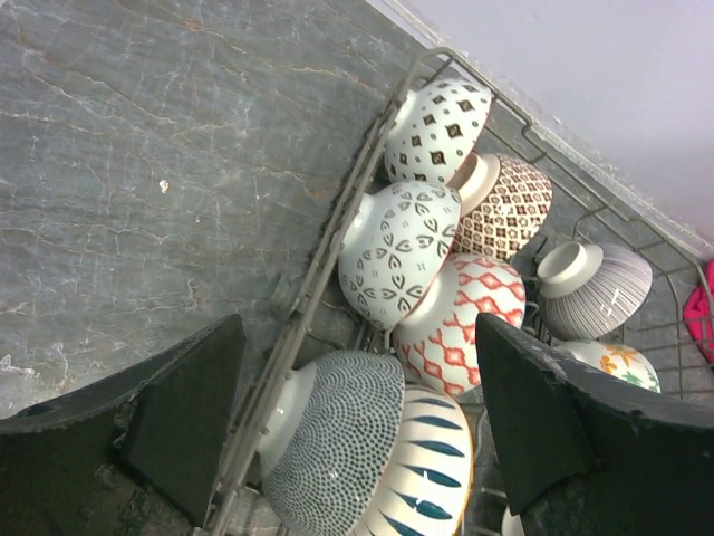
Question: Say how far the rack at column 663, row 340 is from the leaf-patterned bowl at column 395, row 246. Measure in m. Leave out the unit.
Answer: 0.520

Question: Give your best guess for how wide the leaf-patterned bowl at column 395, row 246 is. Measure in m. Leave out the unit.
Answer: 0.067

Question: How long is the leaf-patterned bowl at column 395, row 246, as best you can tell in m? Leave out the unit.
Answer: 0.098

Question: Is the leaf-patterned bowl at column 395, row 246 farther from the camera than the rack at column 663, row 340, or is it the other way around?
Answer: rack

